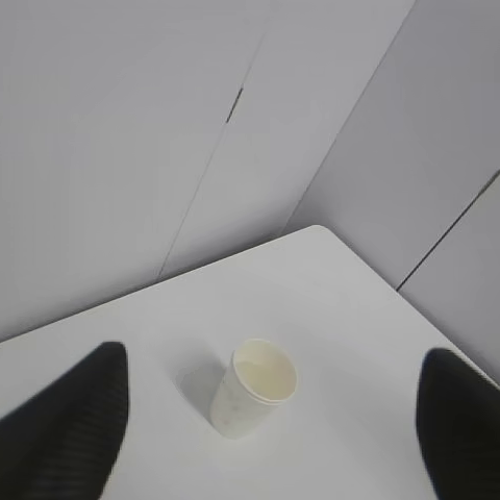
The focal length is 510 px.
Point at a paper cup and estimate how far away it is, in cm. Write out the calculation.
Pixel: (259, 380)
Edges: (212, 423), (284, 352)
Size in pixels = √((284 - 212)² + (423 - 352)²) = 101 px
True size ≈ 10.6 cm
Distance from the camera = focal length × true size / size in pixels = 510 × 10.6 / 101 = 53.5 cm
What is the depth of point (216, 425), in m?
0.55
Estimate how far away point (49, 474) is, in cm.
8.0
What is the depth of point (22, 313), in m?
0.54
